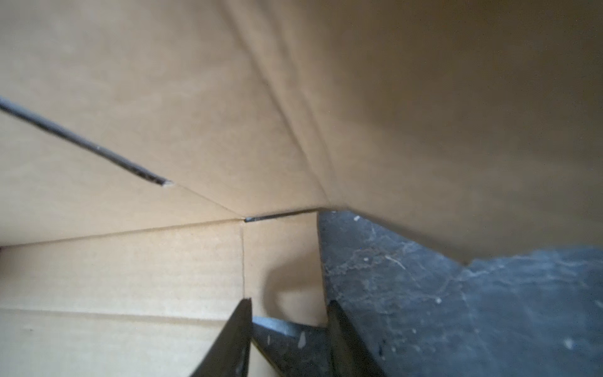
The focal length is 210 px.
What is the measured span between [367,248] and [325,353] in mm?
49

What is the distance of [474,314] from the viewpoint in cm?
8.2

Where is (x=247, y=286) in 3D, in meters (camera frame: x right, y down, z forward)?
(-0.021, 0.048, 0.112)

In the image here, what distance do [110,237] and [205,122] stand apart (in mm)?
148

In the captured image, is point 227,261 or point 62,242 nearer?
point 227,261

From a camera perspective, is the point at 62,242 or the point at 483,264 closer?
the point at 483,264

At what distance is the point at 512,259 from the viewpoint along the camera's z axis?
8.1 cm

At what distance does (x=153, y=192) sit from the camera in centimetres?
8.7

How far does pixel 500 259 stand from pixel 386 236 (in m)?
0.040

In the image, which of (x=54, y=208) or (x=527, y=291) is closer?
(x=527, y=291)

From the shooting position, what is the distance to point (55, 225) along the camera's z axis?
126 mm

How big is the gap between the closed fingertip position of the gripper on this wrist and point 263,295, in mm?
18

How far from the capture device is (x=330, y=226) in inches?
4.18

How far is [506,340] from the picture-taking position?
0.255 feet

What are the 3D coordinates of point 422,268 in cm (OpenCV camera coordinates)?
(5.7, 3.2, 9.0)

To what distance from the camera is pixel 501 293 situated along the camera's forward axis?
80mm

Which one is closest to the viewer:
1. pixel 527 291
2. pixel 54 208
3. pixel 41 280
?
pixel 527 291

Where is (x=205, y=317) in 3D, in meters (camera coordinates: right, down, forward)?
(-0.045, 0.066, 0.116)

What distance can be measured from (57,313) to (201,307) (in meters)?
0.119

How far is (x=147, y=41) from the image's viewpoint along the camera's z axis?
36 millimetres

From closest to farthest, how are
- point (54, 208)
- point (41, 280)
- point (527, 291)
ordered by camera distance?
point (527, 291)
point (54, 208)
point (41, 280)

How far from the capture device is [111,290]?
137 millimetres

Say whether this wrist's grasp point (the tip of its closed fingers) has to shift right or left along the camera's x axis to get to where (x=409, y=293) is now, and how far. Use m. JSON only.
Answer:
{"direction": "right", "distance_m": 0.053}

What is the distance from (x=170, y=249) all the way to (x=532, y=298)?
6.61 inches

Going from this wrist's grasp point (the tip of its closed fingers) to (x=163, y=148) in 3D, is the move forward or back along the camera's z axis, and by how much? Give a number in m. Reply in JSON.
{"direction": "back", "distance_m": 0.037}

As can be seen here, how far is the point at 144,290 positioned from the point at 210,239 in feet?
0.173

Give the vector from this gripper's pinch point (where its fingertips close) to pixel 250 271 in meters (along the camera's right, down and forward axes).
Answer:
(-0.019, -0.010, 0.019)
